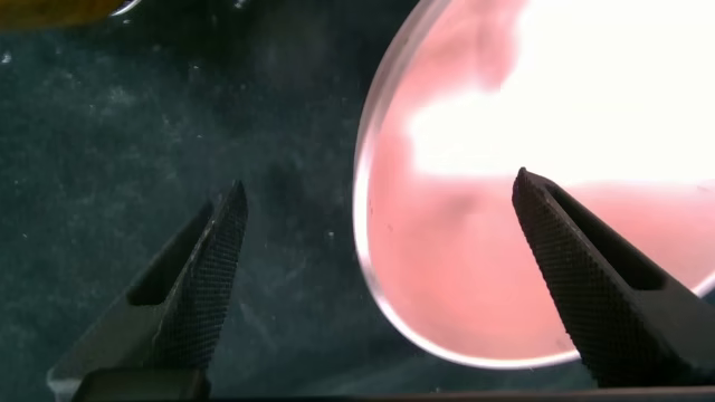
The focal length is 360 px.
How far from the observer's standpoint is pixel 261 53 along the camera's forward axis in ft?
0.427

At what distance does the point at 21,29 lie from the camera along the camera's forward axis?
115mm

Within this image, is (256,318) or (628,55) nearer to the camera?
(628,55)

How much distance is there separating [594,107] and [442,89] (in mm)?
70

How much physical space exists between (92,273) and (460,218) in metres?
0.165

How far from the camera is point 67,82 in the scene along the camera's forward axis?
0.123 meters

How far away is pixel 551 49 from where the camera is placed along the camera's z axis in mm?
141

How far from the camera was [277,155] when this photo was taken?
0.490 feet

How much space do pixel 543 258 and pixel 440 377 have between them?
0.561 feet

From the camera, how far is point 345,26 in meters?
0.131

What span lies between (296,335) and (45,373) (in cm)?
12.4

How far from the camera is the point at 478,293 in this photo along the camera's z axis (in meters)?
0.146

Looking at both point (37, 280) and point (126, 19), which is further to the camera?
point (37, 280)

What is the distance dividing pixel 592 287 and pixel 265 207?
0.122 meters

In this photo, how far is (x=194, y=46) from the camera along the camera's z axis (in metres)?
0.126

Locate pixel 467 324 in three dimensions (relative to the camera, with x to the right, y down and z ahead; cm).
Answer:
(4.4, 4.7, 13.6)

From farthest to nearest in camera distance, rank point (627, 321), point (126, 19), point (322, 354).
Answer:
point (322, 354) → point (126, 19) → point (627, 321)

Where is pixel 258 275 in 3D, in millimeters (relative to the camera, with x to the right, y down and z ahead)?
(-45, 37, 175)

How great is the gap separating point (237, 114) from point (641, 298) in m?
0.132

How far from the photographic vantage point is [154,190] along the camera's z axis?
0.481ft

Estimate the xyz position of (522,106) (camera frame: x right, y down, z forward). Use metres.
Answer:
(0.073, -0.039, 0.152)

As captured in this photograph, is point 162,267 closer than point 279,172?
Yes

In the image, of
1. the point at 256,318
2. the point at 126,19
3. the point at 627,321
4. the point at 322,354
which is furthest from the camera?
the point at 322,354
